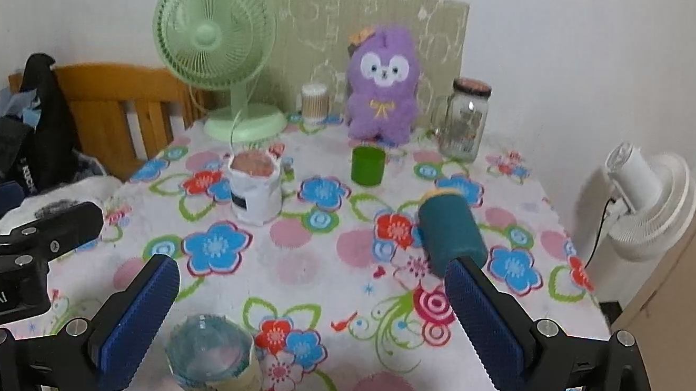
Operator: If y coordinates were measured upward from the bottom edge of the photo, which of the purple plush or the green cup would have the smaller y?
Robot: The green cup
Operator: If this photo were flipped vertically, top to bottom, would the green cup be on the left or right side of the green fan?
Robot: Right
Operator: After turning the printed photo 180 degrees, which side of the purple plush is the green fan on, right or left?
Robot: Right
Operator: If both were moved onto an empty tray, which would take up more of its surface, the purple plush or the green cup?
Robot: The purple plush
